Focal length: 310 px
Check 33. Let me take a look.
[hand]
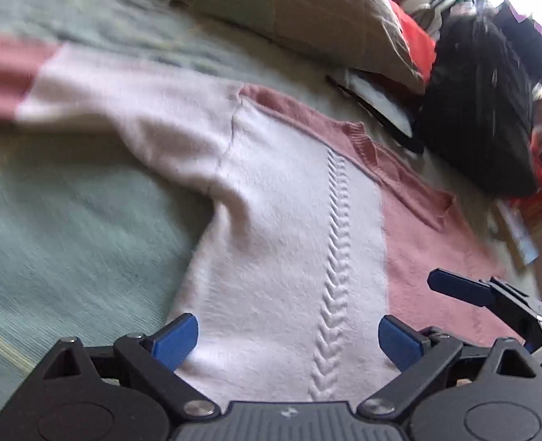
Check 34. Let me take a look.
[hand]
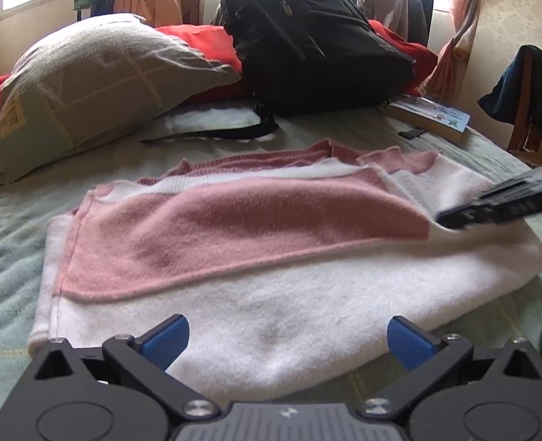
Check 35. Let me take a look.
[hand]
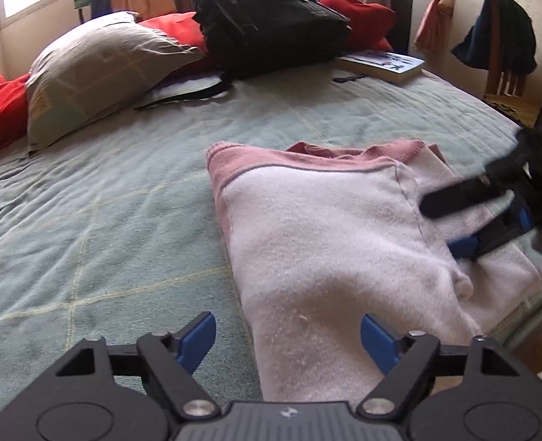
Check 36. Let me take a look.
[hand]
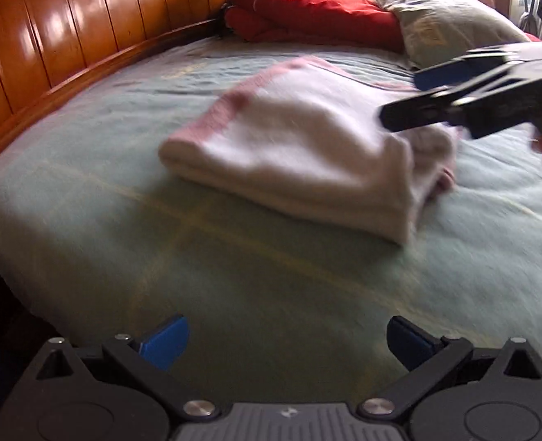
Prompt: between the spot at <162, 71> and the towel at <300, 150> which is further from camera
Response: spot at <162, 71>

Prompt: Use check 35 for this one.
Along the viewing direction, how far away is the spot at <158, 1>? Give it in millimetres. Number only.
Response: 1338

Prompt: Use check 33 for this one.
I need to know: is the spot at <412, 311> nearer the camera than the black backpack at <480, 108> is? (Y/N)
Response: Y

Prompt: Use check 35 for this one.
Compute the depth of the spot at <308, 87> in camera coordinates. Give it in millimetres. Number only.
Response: 599

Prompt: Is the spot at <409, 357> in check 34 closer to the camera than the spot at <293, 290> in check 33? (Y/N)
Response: Y

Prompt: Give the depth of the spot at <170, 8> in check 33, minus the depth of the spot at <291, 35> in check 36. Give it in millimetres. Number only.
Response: -421

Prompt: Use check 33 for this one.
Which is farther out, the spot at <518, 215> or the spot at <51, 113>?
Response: spot at <518, 215>

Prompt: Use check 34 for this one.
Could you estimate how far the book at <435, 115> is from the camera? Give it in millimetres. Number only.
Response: 628

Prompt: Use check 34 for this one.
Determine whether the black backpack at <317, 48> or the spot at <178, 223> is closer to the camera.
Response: spot at <178, 223>

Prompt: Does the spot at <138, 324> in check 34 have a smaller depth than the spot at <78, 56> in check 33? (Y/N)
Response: Y

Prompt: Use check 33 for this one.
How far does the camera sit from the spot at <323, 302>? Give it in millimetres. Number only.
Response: 193

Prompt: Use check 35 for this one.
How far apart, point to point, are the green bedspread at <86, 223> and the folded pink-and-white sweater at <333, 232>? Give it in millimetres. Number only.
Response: 287

